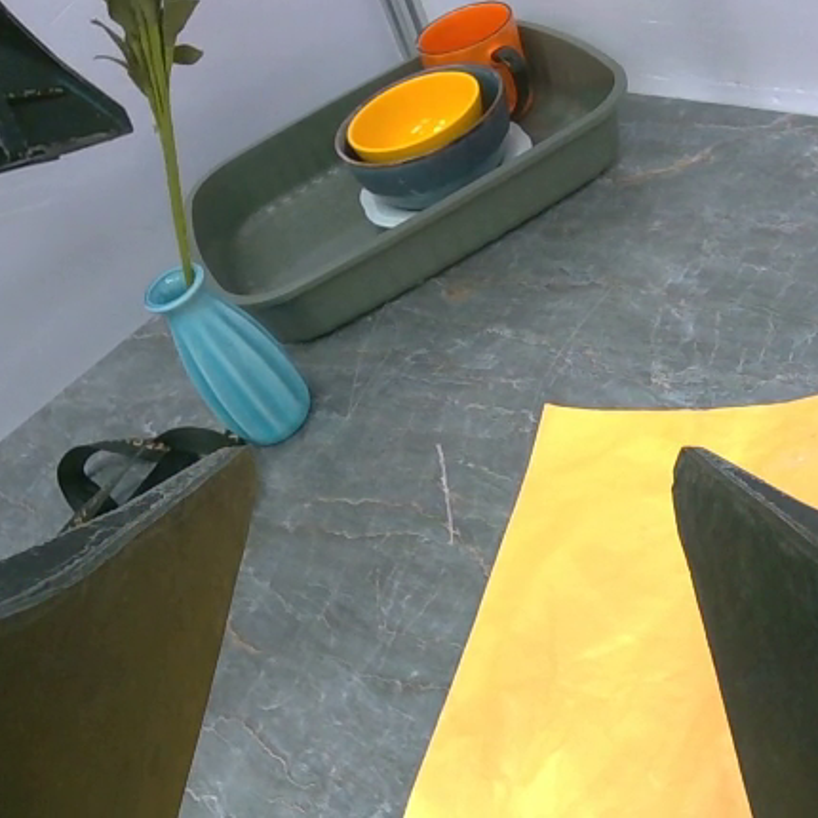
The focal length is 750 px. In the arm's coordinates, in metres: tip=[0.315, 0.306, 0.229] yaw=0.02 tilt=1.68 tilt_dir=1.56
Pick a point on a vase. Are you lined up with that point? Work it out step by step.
Vase: at (236, 362)
Spot straight below the gripper: (626, 784)
Offset right in the picture ≈ -0.186 m
Offset up in the picture ≈ 0.228 m
Picture right, in the arm's axes = (cos(yaw), sin(yaw)) = (cos(0.02), sin(0.02)) = (1.000, 0.020)
Picture up, in the arm's axes = (-sin(yaw), cos(yaw)) = (-0.020, 1.000)
Move = offset right × picture right + offset up × picture up = -0.186 × (1.000, 0.020) + 0.228 × (-0.020, 1.000) = (-0.191, 0.224) m
New position = tip + move = (0.315, 0.306) + (-0.191, 0.224) = (0.124, 0.530) m
Distance to move = √((-0.191)² + 0.224²) = 0.294 m
Lined up (within 0.02 m)? 0.294 ≥ 0.02, so no
